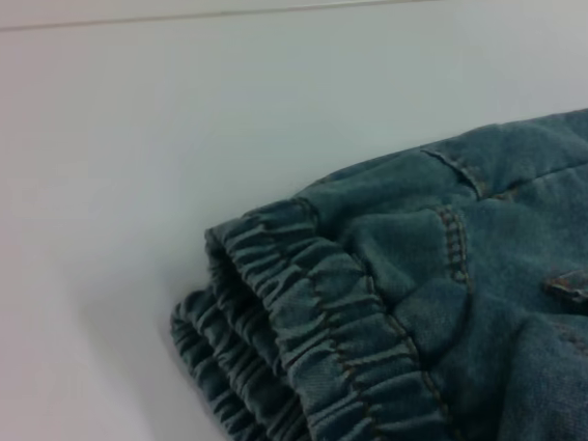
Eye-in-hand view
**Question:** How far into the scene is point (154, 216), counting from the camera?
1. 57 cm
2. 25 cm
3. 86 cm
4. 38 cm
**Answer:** 2

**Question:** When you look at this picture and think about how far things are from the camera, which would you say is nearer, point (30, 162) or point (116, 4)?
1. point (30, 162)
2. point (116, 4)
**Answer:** 1

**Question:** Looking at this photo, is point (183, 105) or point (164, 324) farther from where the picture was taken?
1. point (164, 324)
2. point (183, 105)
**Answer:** 2

